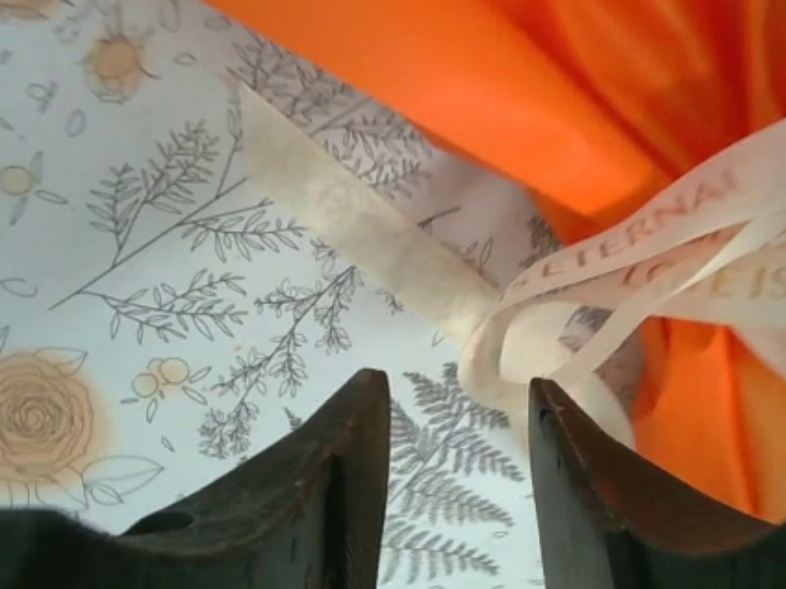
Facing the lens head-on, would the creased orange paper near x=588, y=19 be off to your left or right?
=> Left.
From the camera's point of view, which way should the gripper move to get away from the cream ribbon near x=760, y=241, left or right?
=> Left.
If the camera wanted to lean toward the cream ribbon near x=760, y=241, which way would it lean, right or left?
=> Right.
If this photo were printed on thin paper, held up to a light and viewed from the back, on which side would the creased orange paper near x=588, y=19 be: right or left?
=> Left.
